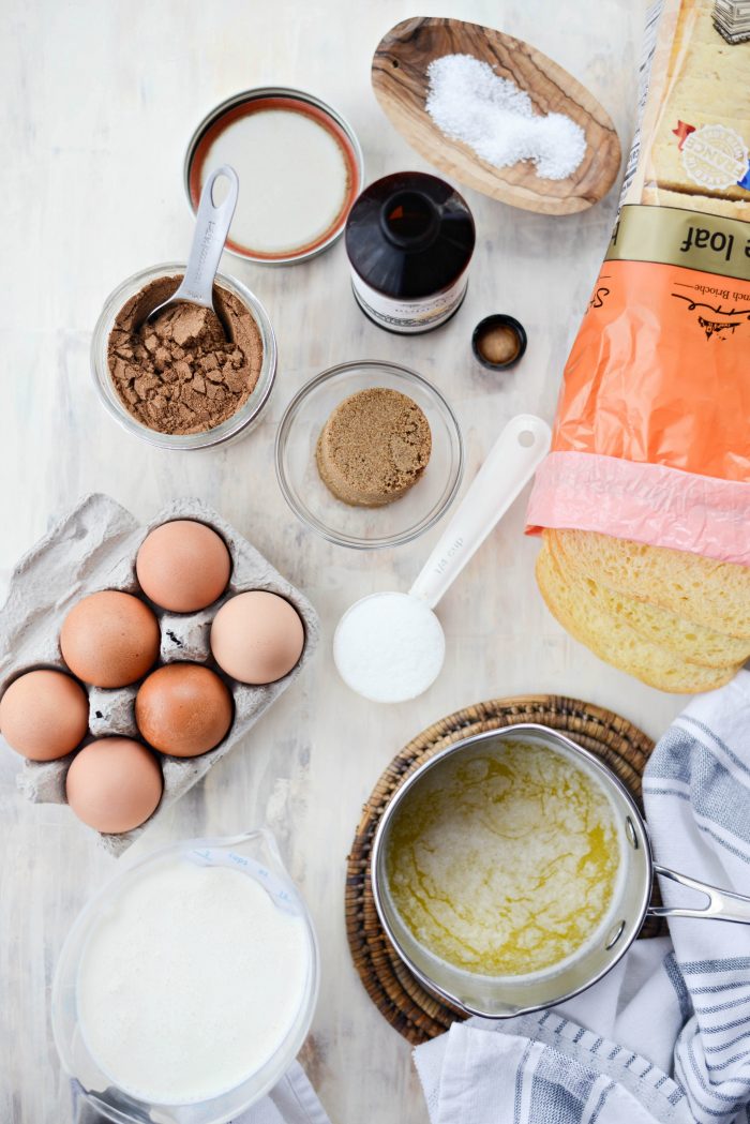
### How wide is the small glass bowl near x=365, y=518 from the gripper's point of view? (Unit: inches) Return JSON.
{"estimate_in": 3.7}

### open gripper how much for the melted butter in pan near x=505, y=860? (Unit: inches) Return JSON.
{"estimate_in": 4.5}

### How wide must the gripper open to fit around the woven rattan trivet near x=439, y=735? (Unit: inches) Return JSON.
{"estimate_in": 6.7}

### Edge to edge, how wide is the glass jar of ground spice near x=183, y=362? (Unit: inches) Return JSON.
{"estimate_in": 3.4}

### what is distance of the white measuring cup near x=409, y=620 to the camera
(Unit: inches) Return JSON.
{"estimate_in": 26.5}

### distance from camera to the melted butter in pan near x=505, y=860? (Unit: inches) Return JSON.
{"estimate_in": 26.1}

